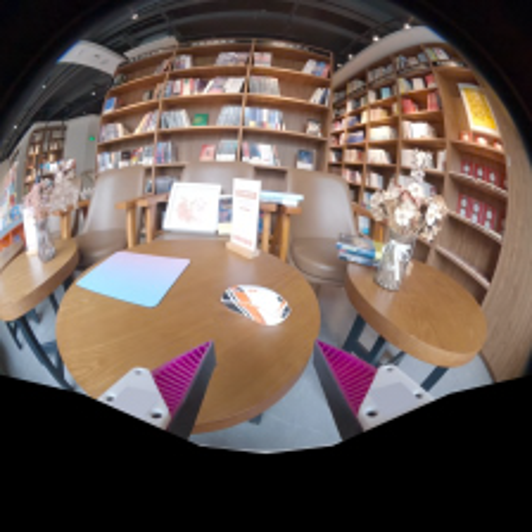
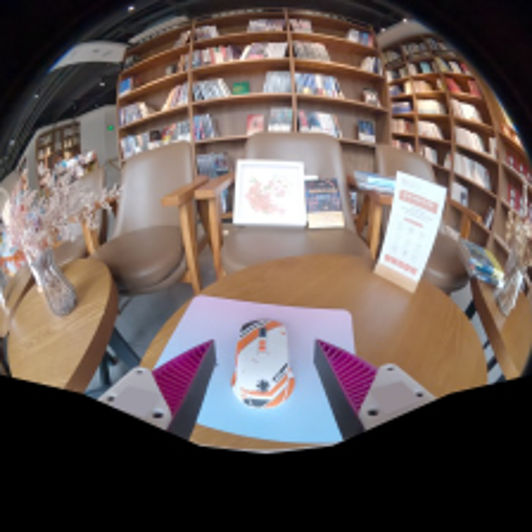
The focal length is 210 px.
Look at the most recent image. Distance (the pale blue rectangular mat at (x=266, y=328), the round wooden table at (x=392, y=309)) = 22.7cm
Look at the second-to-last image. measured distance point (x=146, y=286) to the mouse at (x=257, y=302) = 24.1cm
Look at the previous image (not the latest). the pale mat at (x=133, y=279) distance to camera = 40.1cm
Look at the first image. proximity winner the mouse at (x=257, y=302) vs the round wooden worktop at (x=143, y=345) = the round wooden worktop
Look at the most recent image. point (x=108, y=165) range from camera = 351.6cm
